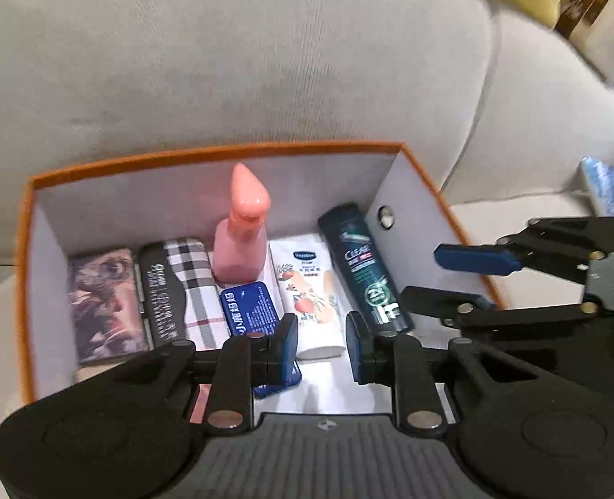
1. If you stretched a string from the grey sofa at (279, 50) straight to the spot at (136, 25), how long would it be?
[A] 10.6 centimetres
[B] 4.9 centimetres
[C] 7.2 centimetres
[D] 3.3 centimetres
A
2. If you stretched a string from the spot at (126, 101) straight to the spot at (274, 78), how long would it be?
[A] 1.4 centimetres
[B] 5.5 centimetres
[C] 2.8 centimetres
[D] 10.9 centimetres
D
3. If you stretched a string from the spot at (443, 58) straight to the spot at (329, 304), how long would it be?
[A] 26.1 centimetres
[B] 17.3 centimetres
A
